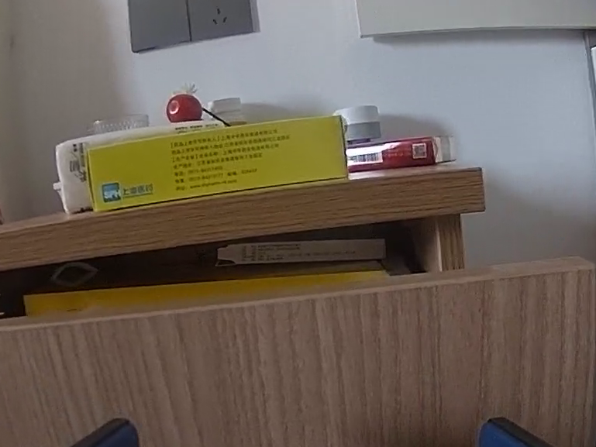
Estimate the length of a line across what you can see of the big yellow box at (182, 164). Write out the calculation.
True size ≈ 15.7 cm
Edge pixels: (87, 178), (343, 143)
Apparent size = √((343 − 87)² + (178 − 143)²) = 258 px
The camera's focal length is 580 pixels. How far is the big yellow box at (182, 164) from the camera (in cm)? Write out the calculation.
Depth = focal length × true size ÷ apparent size = 580 × 15.7 ÷ 258 = 35.3 cm
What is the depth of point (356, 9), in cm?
68.1
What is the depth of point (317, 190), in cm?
30.9
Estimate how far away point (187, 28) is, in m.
0.708
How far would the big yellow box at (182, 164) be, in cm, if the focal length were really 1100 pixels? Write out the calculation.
Depth = focal length × true size ÷ apparent size = 1100 × 15.7 ÷ 258 = 66.9 cm
